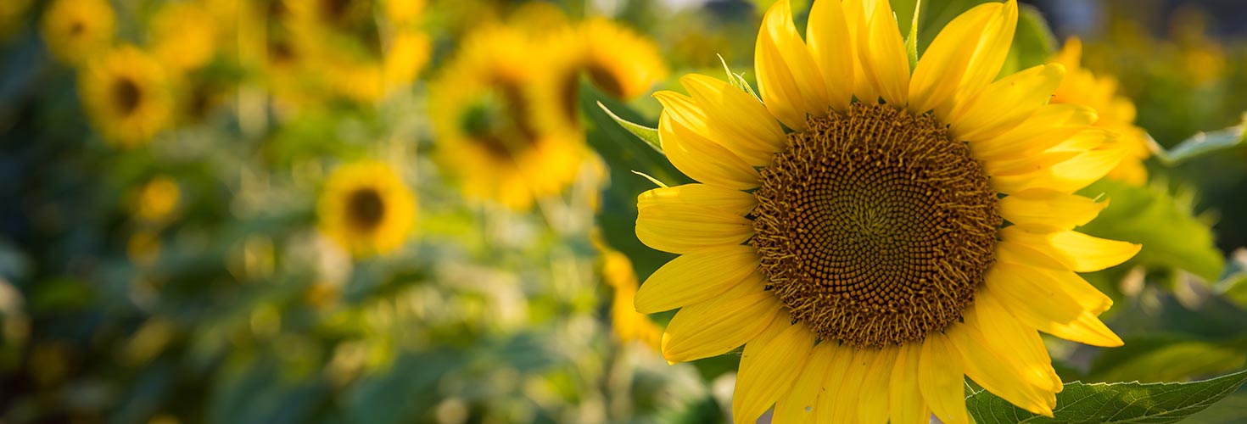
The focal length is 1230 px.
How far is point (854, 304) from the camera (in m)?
0.464
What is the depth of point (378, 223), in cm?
128.1
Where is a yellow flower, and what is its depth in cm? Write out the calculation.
Position in the image: (501, 122)
Edges: (470, 37), (531, 204)
Size in the image = sqrt((531 - 470)^2 + (204 - 37)^2) = 178 px
True size ≈ 17.0 cm
Depth = focal length * true size / size in the image = 1230 * 17.0 / 178 = 117.5 cm
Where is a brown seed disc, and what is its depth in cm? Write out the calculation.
Position in the image: (875, 225)
Edges: (762, 179), (984, 270)
Size in the image = sqrt((984 - 762)^2 + (270 - 179)^2) = 240 px
True size ≈ 9.1 cm
Depth = focal length * true size / size in the image = 1230 * 9.1 / 240 = 46.6 cm
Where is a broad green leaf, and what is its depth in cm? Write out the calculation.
Position in the image: (1156, 227)
Edges: (1084, 188), (1222, 265)
Size in the image = sqrt((1222 - 1084)^2 + (265 - 188)^2) = 158 px
True size ≈ 6.7 cm
Depth = focal length * true size / size in the image = 1230 * 6.7 / 158 = 52.2 cm
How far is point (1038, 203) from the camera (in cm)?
42.8
